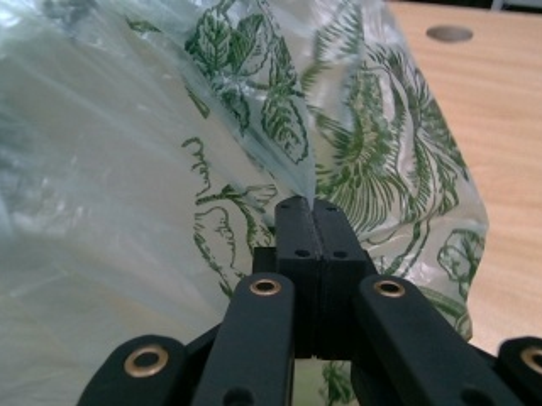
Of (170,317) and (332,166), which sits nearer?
(170,317)

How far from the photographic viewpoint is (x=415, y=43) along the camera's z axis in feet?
1.29

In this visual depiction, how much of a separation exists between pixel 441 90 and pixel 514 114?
6.1 cm

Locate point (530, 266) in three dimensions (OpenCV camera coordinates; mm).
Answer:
(139, 34, 195)

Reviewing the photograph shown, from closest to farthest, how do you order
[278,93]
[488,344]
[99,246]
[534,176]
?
1. [99,246]
2. [278,93]
3. [488,344]
4. [534,176]

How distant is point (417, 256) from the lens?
12.2 cm

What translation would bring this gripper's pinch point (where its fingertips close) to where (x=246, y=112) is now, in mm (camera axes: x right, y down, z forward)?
(-17, -35, 2)

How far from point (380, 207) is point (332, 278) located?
0.188 feet

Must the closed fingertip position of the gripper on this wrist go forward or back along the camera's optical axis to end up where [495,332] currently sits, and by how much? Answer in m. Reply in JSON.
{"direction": "forward", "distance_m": 0.061}

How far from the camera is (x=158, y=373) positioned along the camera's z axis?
54 millimetres

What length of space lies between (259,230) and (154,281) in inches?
1.27

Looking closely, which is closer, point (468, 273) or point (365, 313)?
point (365, 313)

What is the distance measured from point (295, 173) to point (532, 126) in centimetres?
25.5

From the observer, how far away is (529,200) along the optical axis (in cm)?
22.5

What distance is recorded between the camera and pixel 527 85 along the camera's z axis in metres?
0.32

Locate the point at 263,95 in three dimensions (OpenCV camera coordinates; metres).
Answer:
(-0.002, -0.034, 0.115)

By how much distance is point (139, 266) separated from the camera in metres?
0.10

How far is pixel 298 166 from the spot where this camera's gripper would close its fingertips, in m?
0.02

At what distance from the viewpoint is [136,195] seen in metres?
0.10

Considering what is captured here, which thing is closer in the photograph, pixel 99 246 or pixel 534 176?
pixel 99 246

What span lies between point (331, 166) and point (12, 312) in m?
0.10

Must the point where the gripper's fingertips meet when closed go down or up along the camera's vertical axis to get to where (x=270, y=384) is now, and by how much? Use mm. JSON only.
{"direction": "down", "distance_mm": 18}

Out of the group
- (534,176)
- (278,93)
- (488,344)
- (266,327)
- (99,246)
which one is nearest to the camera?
(266,327)

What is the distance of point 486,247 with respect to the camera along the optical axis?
0.675 ft

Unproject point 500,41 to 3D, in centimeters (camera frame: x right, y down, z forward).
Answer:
(23.9, -16.9, 37.9)

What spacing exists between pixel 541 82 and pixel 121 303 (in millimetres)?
377

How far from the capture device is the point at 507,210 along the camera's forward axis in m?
0.22
